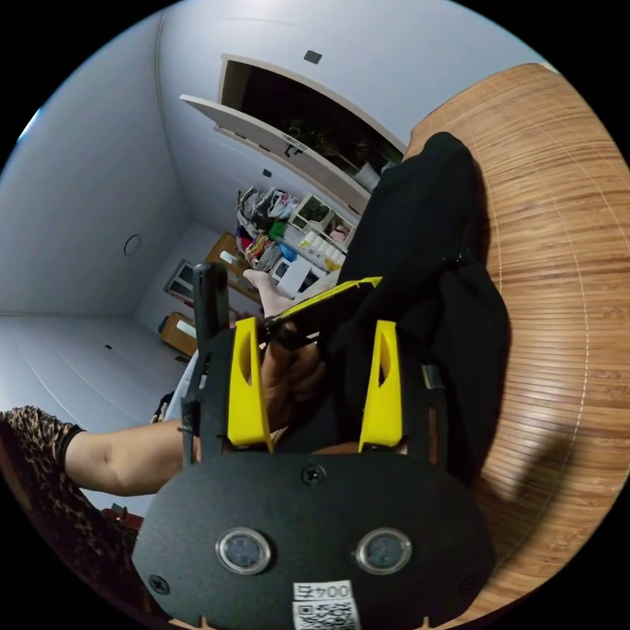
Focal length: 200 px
Give me the depth of the spot at (x=286, y=228). The depth of the spot at (x=286, y=228) is 8.3 ft.
What is the depth value of the spot at (x=253, y=231)? By my estimate, the spot at (x=253, y=231) is 9.0 ft from the camera.
Guess how far the spot at (x=315, y=268) is from the lens. The depth of the spot at (x=315, y=268) is 9.2 ft.
What's the depth to the spot at (x=286, y=174)? The camera sees the spot at (x=286, y=174) at a depth of 7.2 ft.
Camera distance of the spot at (x=260, y=251)? The spot at (x=260, y=251) is at a depth of 8.5 ft.
From the camera, how far is the spot at (x=278, y=186)? The z-distance from the camera to the spot at (x=278, y=186) is 8.0 ft.
Need depth of the spot at (x=329, y=227) from the camera. The distance from the camera to the spot at (x=329, y=227) comes out to 8.0 ft.
